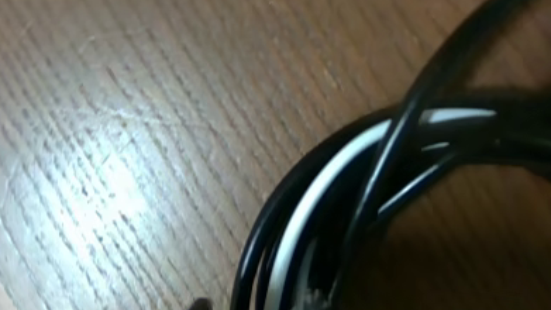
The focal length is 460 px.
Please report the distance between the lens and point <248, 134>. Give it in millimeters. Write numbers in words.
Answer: One hundred thirteen millimetres.
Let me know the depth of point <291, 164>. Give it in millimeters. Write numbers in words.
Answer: One hundred twelve millimetres.
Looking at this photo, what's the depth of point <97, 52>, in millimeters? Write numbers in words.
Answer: One hundred sixteen millimetres.
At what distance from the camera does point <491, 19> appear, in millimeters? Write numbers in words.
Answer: One hundred three millimetres.
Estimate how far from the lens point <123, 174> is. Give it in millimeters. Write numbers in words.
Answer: One hundred eighteen millimetres.
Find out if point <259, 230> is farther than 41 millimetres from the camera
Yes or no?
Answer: Yes.
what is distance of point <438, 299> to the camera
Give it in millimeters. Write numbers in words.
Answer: One hundred eleven millimetres.
